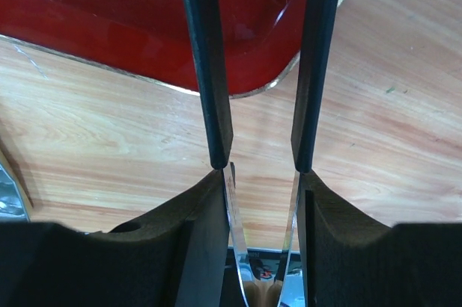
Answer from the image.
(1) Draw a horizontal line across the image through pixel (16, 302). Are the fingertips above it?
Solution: Yes.
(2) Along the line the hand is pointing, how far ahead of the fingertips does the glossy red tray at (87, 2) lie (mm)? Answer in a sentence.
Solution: Along where the gripper points, the separation between its tips and the glossy red tray at (87, 2) is 33 millimeters.
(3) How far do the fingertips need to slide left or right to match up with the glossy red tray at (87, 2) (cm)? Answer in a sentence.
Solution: Measured left/right from the fingertips, the glossy red tray at (87, 2) sits 6.7 centimeters left.
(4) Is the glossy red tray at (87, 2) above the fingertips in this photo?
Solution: Yes.
